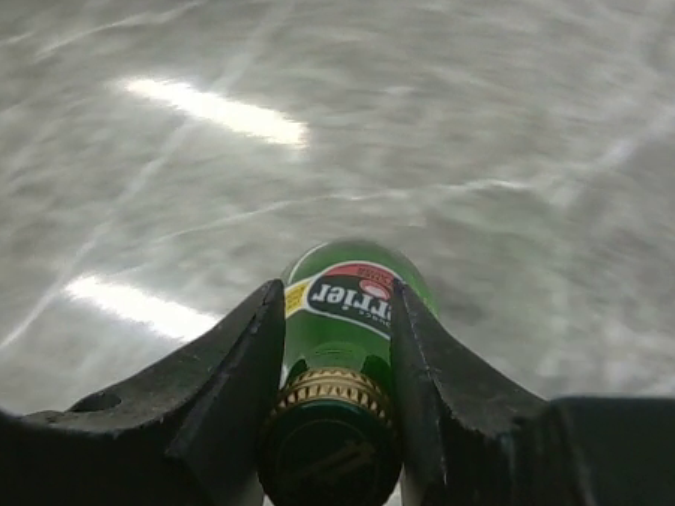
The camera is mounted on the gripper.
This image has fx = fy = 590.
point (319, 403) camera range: 0.107 m.
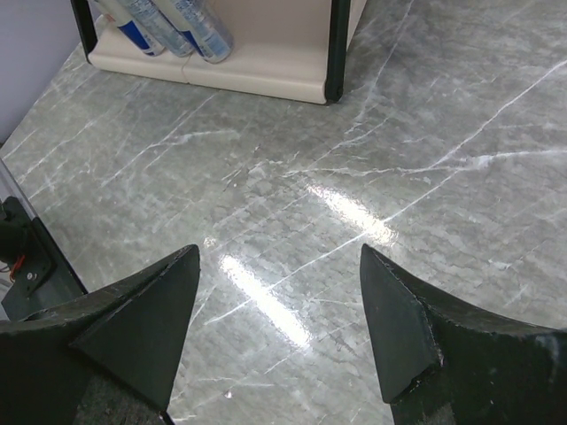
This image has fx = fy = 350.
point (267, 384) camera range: 0.368 m.
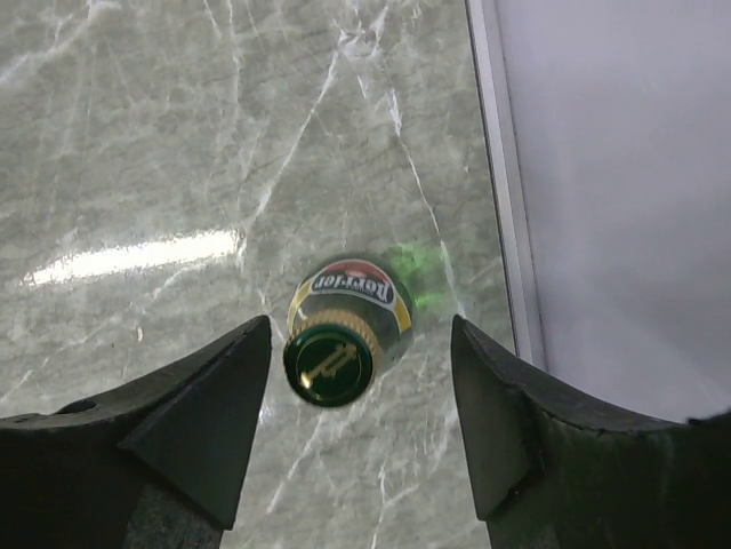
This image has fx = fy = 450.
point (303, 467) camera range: 0.319 m.
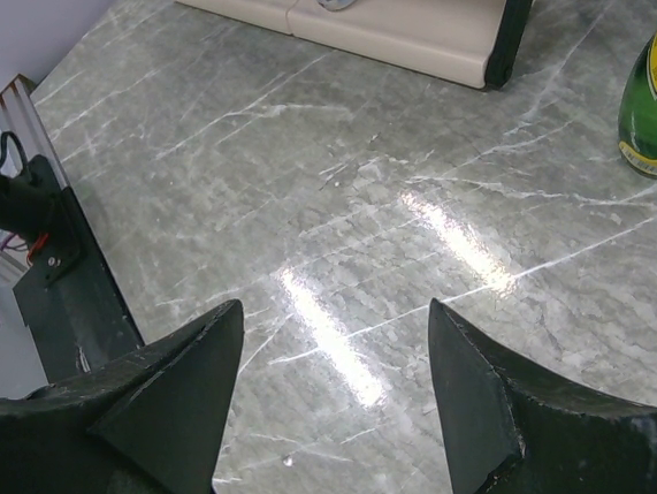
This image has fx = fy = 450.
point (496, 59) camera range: 0.363 m.
